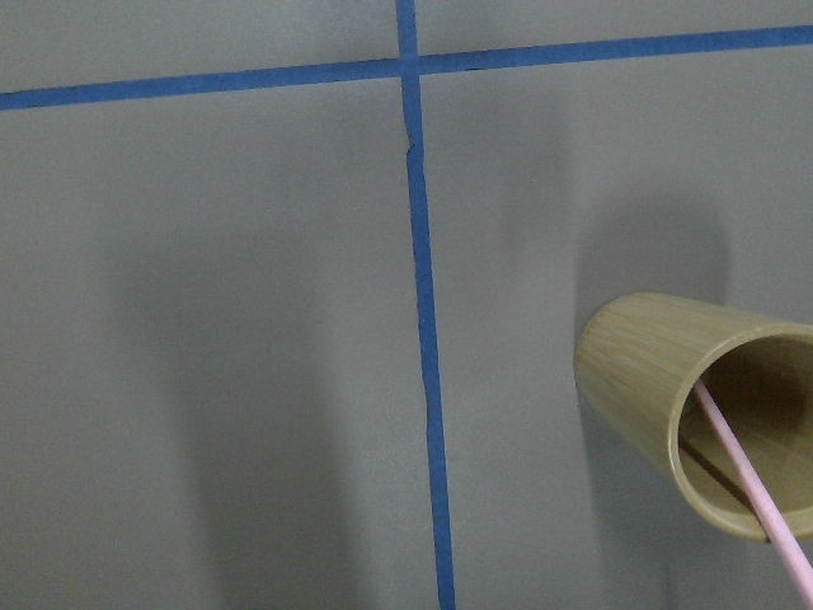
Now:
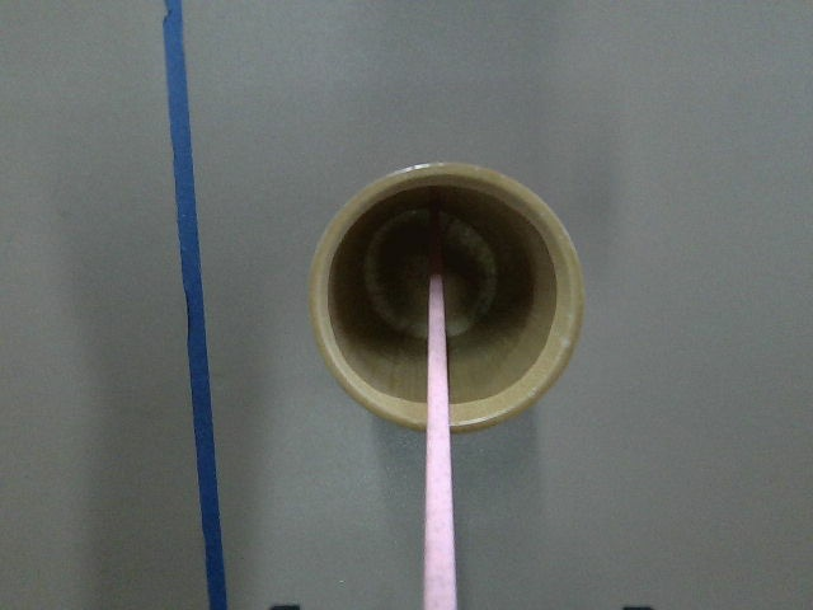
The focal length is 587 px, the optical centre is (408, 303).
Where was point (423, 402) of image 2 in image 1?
[749, 514]
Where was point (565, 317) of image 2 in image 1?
out of view
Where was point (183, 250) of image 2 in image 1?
[423, 351]
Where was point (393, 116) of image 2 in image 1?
[610, 225]
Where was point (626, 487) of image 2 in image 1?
out of view
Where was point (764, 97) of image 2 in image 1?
out of view
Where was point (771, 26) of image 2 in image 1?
out of view
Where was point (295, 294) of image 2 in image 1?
[522, 385]
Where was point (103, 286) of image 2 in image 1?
[352, 384]
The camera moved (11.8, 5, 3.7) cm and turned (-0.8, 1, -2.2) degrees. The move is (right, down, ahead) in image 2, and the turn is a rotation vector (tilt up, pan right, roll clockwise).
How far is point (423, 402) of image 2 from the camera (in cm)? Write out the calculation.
Match in image 1: (749, 514)
Lens distortion: small
With the camera's turn undone = (749, 514) rotated by (0.8, -1, 2.2) degrees = (726, 515)
Disparity in x = 726 - 423 = 303 px
Pixels from centre = 726 - 408 = 318 px
Depth = (focal length * move right - pixels from centre * move ahead) / disparity = (587 * 11.8 - 318 * 3.7) / 303 = (6926.6 - 1176.6) / 303 = 5750 / 303 = 19.0 cm
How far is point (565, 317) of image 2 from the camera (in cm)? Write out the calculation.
Match in image 1: out of view, so can't triangulate
Estimated depth: about 17.8 cm
